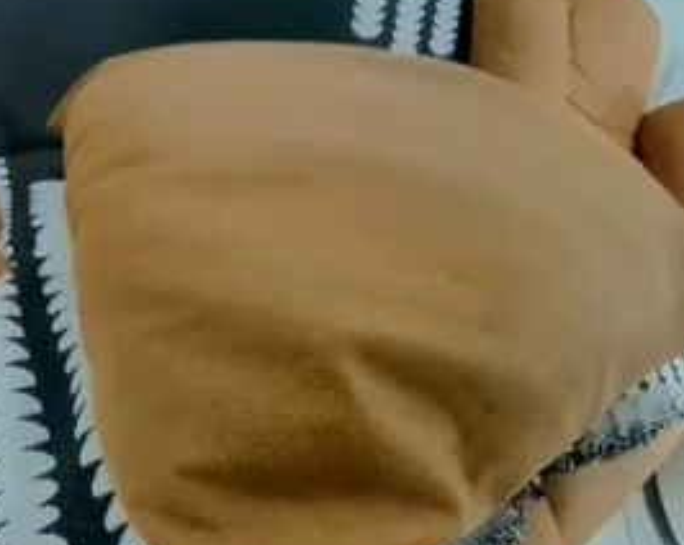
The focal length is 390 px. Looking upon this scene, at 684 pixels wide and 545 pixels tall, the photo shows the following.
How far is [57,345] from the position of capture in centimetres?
19.0

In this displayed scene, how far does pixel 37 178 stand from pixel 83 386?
260 mm

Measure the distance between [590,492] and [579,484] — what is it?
0.050 ft

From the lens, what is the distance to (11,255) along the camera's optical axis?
22.5 cm

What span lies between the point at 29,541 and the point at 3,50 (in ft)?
1.386

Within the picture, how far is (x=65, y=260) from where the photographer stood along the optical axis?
0.237 metres

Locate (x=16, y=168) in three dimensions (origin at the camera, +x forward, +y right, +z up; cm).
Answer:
(31.5, -31.7, 12.8)

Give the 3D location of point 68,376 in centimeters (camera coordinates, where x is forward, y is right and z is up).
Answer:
(17.9, -15.4, -5.4)

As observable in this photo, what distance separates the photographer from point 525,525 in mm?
227

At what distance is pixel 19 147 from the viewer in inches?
12.77

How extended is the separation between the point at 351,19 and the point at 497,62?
20.8cm

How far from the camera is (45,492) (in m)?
0.130

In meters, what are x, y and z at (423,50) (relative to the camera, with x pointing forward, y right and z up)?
(0.556, 0.123, 0.315)

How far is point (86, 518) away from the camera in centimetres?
12.9

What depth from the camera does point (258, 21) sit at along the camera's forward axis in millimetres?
419

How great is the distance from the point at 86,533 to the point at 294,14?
53.1 centimetres

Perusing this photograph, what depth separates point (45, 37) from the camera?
29.5cm
